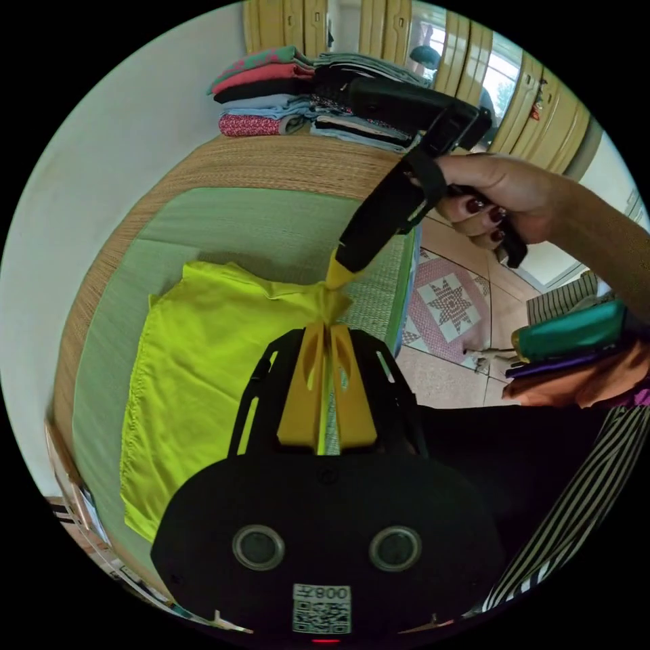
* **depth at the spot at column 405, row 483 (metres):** 0.042
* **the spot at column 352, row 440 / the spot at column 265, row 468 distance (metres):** 0.031
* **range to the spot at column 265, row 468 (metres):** 0.047
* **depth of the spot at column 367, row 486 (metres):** 0.043
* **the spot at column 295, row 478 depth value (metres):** 0.045
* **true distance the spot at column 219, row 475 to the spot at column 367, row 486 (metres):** 0.045
